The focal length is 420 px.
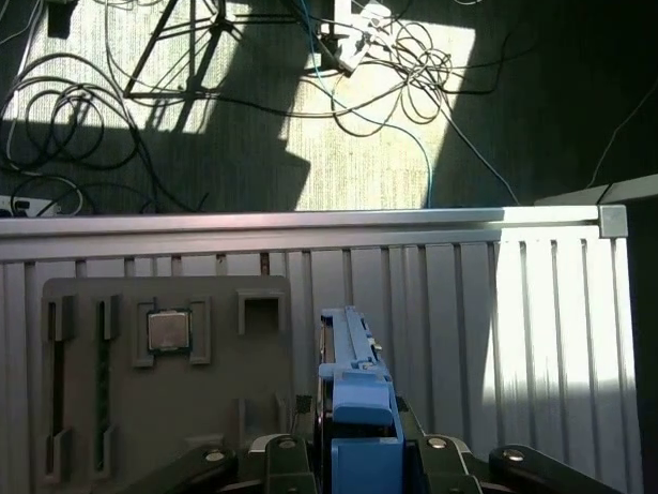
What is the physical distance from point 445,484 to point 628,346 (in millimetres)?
507

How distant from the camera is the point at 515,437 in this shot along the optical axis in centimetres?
44.7

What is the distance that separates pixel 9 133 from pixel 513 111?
1.536 meters

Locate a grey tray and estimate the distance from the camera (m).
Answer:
(217,417), 0.373 m

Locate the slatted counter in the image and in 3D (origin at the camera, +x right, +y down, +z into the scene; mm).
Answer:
[544,340], at (236, 102, 460)

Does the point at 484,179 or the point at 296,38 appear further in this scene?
the point at 484,179

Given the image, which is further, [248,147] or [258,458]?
[248,147]

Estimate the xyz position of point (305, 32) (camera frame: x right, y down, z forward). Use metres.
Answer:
(-0.073, -0.663, 1.309)

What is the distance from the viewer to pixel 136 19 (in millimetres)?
1201

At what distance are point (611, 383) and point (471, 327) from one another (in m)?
0.189

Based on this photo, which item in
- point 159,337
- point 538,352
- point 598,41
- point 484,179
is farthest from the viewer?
point 598,41

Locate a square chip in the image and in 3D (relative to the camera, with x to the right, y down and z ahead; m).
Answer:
(167,331), at (-0.138, 0.072, 0.359)

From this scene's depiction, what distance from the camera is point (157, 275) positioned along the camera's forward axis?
14.88 inches

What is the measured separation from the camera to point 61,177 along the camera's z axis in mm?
1152

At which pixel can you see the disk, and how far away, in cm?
[353,377], 13.4 cm

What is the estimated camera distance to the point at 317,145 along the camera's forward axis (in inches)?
51.70

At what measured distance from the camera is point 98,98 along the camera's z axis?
3.868 ft

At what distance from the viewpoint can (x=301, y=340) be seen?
0.404m

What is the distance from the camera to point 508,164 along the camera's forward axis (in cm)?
143.6

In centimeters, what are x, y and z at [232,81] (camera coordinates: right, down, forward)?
(-28.7, -49.1, 126.0)

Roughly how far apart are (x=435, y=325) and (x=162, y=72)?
1141 millimetres
